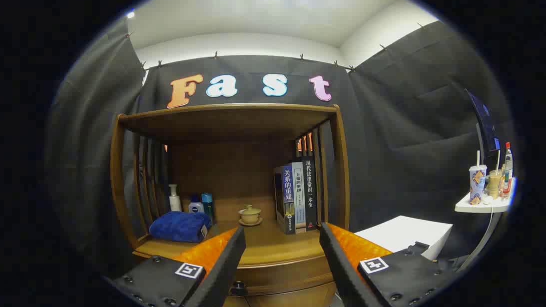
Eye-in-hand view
<question>Can you tell me which is farther away, the wooden cabinet near (230, 185) or the little lidded cup near (250, 214)?</question>
<answer>the wooden cabinet</answer>
<question>Say the depth of the drawer near (280, 278). Round it. Spell it out.</question>
<answer>twenty-eight centimetres</answer>
<question>Camera-to-flat countertop near (275, 248) range? Round it. Spell it out.</question>
<answer>thirty-seven centimetres</answer>
<question>Give the depth of the folded blue towel near (180, 227) relative to the camera. Round it. Spell it out.</question>
<answer>thirty-nine centimetres</answer>
<question>distance from the white pump bottle near (175, 198) to the little lidded cup near (250, 214)? Round it. Spell it out.</question>
<answer>thirty-two centimetres</answer>
